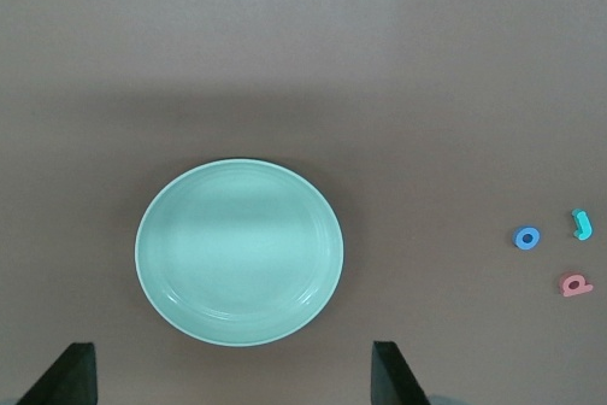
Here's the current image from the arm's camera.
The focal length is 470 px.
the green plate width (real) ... 19.7 cm.
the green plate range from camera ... 46.4 cm.
